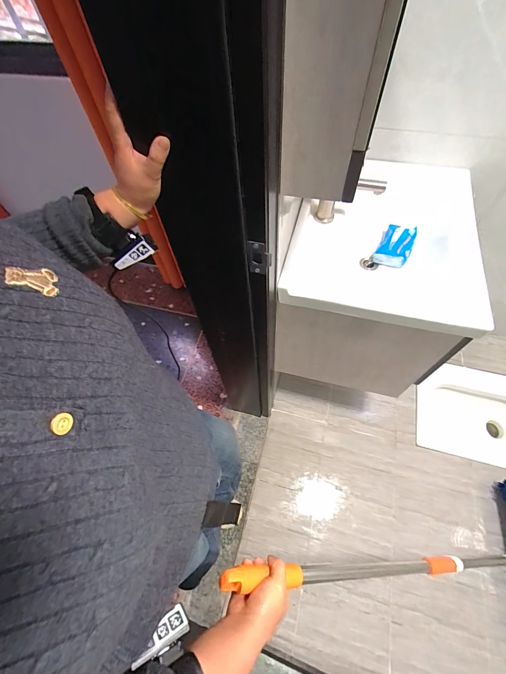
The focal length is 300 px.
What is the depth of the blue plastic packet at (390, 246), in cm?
94.5
